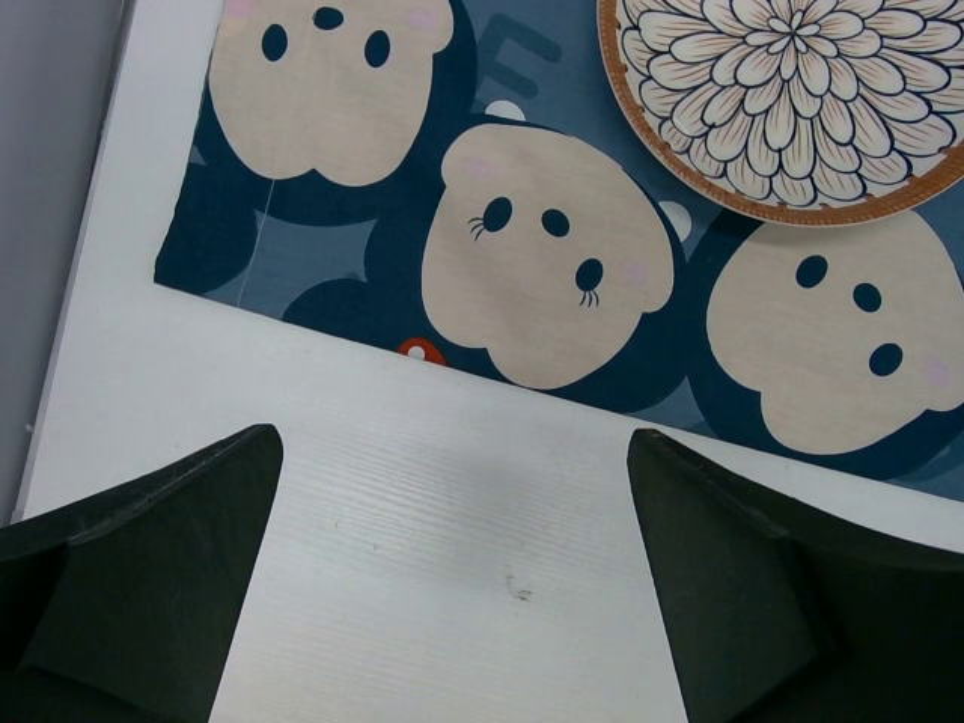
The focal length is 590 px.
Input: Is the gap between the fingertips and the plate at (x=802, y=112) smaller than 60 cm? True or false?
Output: true
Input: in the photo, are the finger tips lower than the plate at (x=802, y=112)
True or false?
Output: true
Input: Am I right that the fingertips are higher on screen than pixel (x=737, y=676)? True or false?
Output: true
